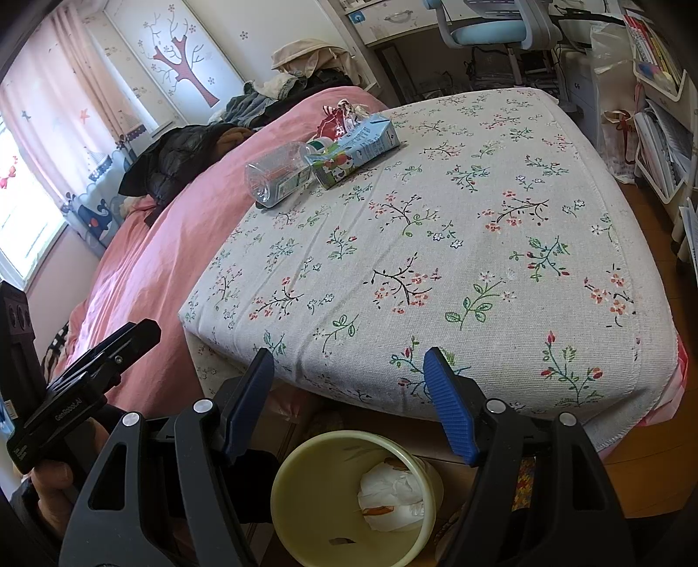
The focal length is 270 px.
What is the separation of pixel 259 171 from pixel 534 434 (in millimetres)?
370

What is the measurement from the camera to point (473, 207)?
198mm

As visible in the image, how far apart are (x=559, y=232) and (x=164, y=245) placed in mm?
574

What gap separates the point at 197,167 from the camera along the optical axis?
2.814ft

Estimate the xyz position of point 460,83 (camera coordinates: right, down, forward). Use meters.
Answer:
(0.633, -1.126, 1.108)

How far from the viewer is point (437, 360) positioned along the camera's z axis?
0.338 ft

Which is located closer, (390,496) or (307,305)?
(307,305)

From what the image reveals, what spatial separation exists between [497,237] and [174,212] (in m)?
0.73

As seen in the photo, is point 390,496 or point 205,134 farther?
point 205,134

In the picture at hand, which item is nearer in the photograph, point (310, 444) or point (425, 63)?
point (310, 444)

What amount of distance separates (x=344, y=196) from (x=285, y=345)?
7.46 inches

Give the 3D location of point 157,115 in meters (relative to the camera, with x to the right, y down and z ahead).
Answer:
(-1.292, -1.141, 1.205)

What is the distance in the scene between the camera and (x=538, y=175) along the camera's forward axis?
0.600ft

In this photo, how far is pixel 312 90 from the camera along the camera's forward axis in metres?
0.79

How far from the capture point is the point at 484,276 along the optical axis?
0.15m

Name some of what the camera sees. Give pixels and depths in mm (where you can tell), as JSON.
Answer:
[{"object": "flowery cloth", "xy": [436, 244], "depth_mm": 194}, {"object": "clear plastic bottle", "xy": [278, 177]}, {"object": "squashed drink carton", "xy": [357, 151], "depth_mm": 311}, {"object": "red wrapper", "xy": [333, 120], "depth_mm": 407}, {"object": "yellow bin", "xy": [349, 497], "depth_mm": 408}]

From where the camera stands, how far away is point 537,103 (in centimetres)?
25.8

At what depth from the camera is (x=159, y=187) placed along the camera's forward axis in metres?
0.83
